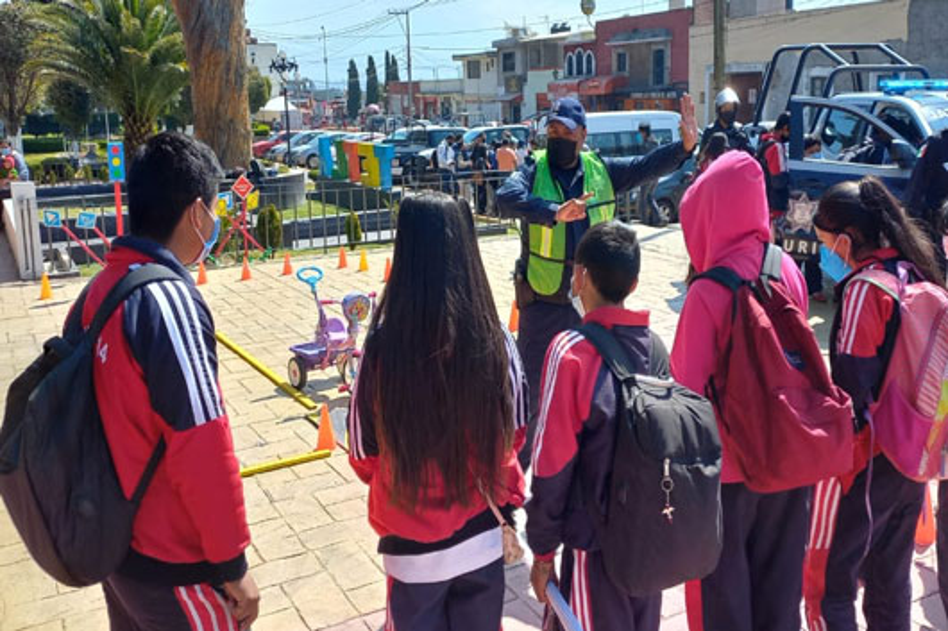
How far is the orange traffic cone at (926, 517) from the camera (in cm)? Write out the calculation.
Endpoints: (928, 485), (923, 550)
Real size: about 32.7 cm
Size in pixels = sqrt((928 - 923)^2 + (550 - 485)^2) = 65 px
Focal length: about 880 px
Distance from the camera = focal length * real size / size in pixels = 880 * 32.7 / 65 = 442.7 cm
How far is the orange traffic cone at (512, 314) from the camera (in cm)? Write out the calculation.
Endpoints: (514, 300), (512, 333)
Real size: about 33.5 cm
Size in pixels = sqrt((514 - 512)^2 + (333 - 300)^2) = 33 px
Distance from the camera = focal length * real size / size in pixels = 880 * 33.5 / 33 = 893.3 cm
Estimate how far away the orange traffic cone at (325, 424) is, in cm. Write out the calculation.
Endpoints: (327, 404), (322, 450)
Real size: about 30.9 cm
Size in pixels = sqrt((327 - 322)^2 + (450 - 404)^2) = 46 px
Distance from the camera = focal length * real size / size in pixels = 880 * 30.9 / 46 = 591.1 cm
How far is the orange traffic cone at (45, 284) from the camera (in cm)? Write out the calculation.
Endpoints: (46, 272), (44, 300)
Real size: about 35.6 cm
Size in pixels = sqrt((46 - 44)^2 + (300 - 272)^2) = 28 px
Distance from the camera = focal length * real size / size in pixels = 880 * 35.6 / 28 = 1118.9 cm
